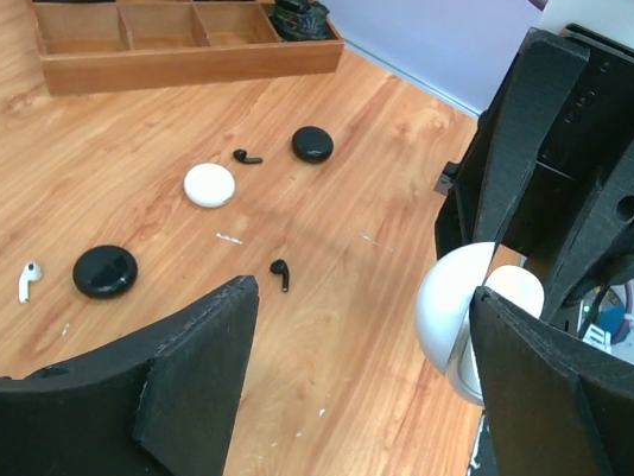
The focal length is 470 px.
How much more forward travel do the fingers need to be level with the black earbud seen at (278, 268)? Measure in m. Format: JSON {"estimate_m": 0.177}
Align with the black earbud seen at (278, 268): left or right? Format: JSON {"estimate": "left"}
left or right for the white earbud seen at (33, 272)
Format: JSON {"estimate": "left"}
